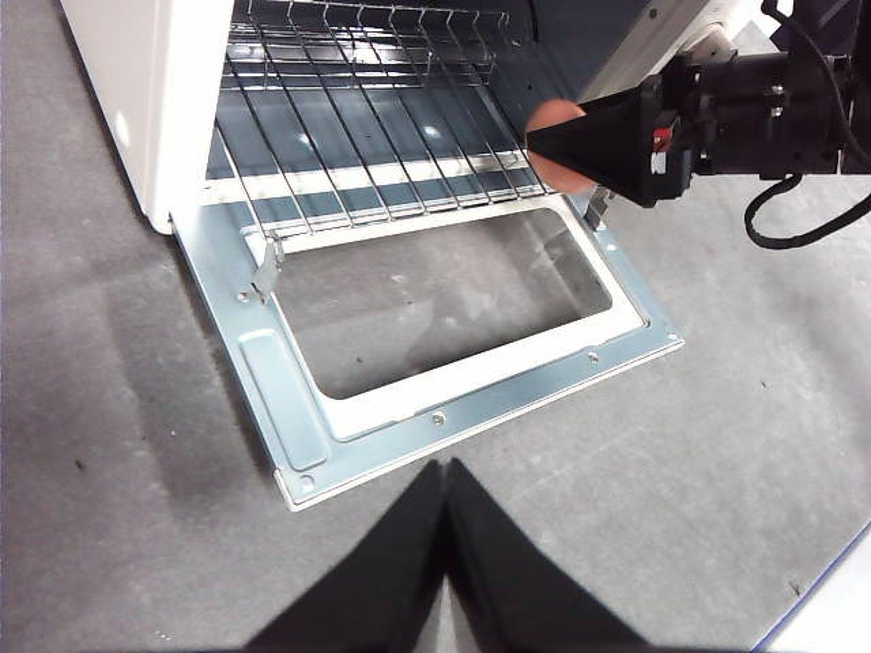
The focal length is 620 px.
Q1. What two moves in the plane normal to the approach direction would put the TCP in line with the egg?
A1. 6.1 cm right / 6.2 cm up

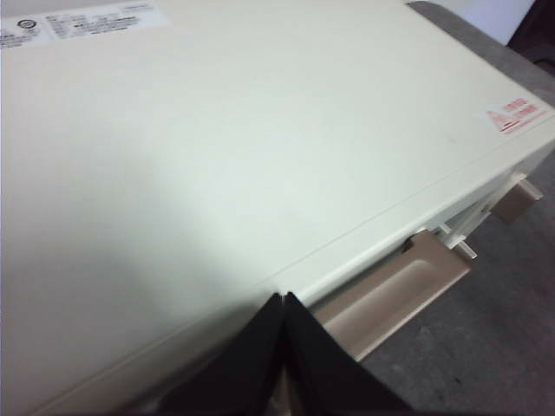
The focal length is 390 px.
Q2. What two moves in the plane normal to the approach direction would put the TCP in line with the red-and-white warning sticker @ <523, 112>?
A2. 14.4 cm right / 4.2 cm up

